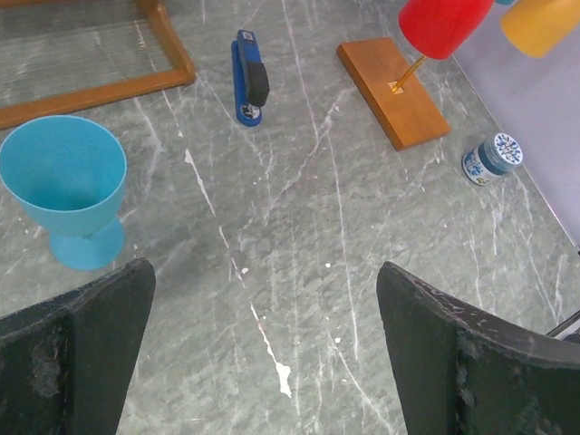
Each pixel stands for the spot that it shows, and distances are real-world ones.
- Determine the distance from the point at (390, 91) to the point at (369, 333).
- 15.9 inches.
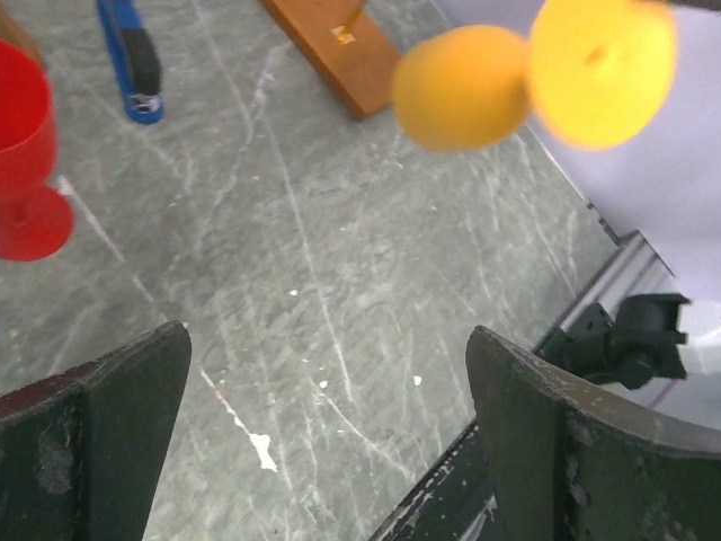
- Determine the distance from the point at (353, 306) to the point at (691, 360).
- 13.0 inches.
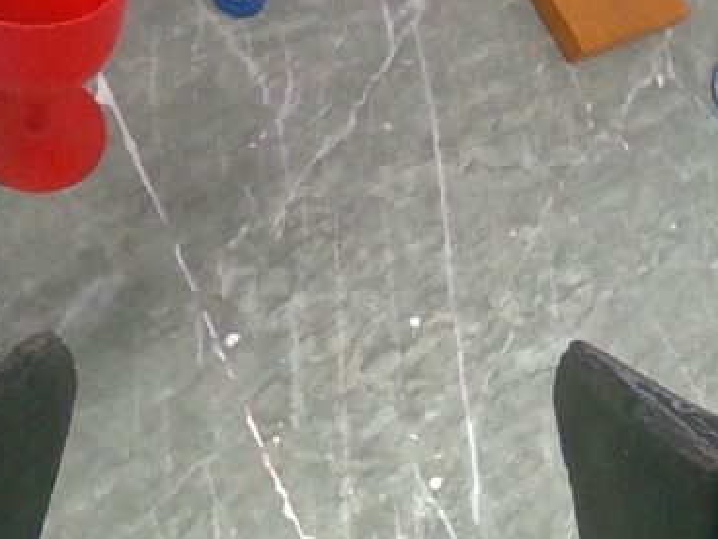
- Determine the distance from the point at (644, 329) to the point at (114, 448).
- 13.8 inches.
